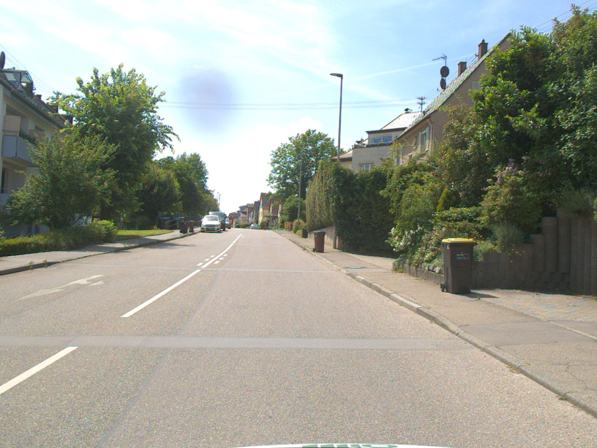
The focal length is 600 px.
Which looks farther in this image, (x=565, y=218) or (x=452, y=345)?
(x=565, y=218)

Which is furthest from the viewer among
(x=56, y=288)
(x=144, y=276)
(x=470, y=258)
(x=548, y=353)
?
(x=144, y=276)

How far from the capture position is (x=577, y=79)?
42.2 feet

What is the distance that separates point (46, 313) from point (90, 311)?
26.5 inches

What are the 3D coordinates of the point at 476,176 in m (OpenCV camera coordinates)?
(4.69, -1.20, 15.71)

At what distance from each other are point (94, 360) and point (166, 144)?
29.9 meters

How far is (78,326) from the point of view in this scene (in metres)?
8.72

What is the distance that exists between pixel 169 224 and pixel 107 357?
50.3 metres

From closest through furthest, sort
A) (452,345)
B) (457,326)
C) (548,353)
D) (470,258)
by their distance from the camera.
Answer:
(548,353), (452,345), (457,326), (470,258)

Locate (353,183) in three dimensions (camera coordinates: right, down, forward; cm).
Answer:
(271, -189, 2963)

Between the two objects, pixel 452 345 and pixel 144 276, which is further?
pixel 144 276

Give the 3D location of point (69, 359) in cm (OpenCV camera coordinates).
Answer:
(-252, 142, 673)

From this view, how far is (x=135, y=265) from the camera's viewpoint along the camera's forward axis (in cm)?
1894

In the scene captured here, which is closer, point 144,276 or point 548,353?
point 548,353

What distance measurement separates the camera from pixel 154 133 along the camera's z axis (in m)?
34.9

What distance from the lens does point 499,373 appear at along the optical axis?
6213 mm

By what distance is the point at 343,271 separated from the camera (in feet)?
60.5

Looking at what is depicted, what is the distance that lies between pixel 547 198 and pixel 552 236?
85cm

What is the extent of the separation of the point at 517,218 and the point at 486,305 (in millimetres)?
3905

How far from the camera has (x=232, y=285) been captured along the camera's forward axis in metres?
14.2

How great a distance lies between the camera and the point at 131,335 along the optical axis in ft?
26.4

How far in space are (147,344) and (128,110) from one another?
27.5m

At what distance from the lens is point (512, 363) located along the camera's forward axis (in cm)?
664
